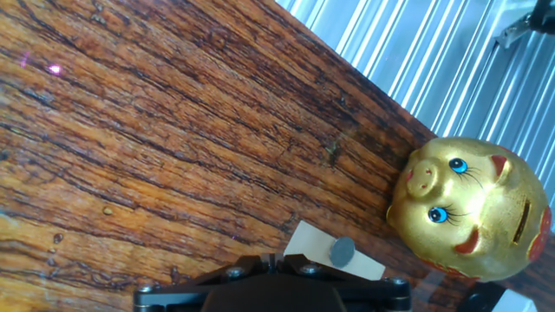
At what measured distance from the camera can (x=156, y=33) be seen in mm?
264

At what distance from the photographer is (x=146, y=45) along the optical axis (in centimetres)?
26.2

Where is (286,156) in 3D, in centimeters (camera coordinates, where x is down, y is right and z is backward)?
(0.3, 0.6, -33.5)

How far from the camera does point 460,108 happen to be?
17.86 inches

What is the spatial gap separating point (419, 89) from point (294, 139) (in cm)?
16.3

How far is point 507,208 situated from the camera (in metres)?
0.32

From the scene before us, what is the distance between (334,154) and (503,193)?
0.14 m

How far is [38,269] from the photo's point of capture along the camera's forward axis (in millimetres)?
249

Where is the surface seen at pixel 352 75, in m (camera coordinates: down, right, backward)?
(-0.070, 0.066, -0.360)

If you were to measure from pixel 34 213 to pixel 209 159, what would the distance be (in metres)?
0.12

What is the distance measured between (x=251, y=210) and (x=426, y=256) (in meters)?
0.17

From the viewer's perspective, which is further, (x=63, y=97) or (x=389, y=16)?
(x=389, y=16)

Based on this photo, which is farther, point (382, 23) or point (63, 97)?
point (382, 23)

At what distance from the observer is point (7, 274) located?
0.24 meters

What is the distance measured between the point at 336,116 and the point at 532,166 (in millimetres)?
371

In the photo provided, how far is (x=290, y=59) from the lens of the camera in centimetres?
32.2

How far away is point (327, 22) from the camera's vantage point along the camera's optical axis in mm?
337

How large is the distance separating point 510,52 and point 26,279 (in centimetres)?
54.4

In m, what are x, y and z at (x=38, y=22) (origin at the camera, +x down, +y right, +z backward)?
(-0.076, -0.140, -0.229)

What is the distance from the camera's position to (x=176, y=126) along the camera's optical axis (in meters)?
0.28

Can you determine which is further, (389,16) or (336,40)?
(389,16)

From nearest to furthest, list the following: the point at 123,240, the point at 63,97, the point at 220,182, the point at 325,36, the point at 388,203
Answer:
1. the point at 63,97
2. the point at 123,240
3. the point at 220,182
4. the point at 325,36
5. the point at 388,203

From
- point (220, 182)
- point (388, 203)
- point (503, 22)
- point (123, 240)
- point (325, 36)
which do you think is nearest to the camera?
point (123, 240)
